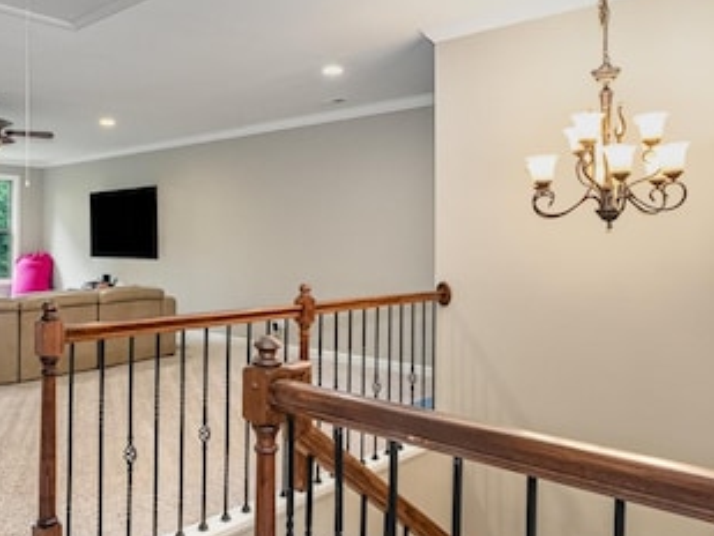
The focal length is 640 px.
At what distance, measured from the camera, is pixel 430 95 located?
5.48 m

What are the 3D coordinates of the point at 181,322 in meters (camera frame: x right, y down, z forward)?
(-0.69, 0.21, 2.41)

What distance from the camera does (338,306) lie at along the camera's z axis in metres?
3.23

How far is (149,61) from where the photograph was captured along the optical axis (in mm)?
4278

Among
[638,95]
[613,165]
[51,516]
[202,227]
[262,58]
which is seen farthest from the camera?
[202,227]

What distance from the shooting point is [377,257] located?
5932 millimetres

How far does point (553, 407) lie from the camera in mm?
3545

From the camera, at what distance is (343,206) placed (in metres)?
6.15

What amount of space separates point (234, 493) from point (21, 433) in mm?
1541

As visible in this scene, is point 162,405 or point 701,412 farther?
point 162,405

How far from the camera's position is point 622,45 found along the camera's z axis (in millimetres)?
3287

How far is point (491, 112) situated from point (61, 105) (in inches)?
158

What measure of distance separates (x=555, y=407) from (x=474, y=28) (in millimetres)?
2146

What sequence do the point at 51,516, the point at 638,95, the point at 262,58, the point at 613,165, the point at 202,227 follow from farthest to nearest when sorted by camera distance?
the point at 202,227, the point at 262,58, the point at 638,95, the point at 613,165, the point at 51,516

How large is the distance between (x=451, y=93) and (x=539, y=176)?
1153 millimetres

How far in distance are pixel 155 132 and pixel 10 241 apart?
13.2 ft

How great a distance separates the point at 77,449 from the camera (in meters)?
3.61

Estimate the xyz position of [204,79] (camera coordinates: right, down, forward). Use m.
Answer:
(-1.22, -1.48, 4.82)

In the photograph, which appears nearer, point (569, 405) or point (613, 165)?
point (613, 165)

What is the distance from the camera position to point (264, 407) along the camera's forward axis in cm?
141

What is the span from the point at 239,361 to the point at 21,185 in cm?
555

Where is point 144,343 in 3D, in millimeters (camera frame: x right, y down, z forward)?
(-2019, 698, 5793)

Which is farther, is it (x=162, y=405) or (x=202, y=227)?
(x=202, y=227)
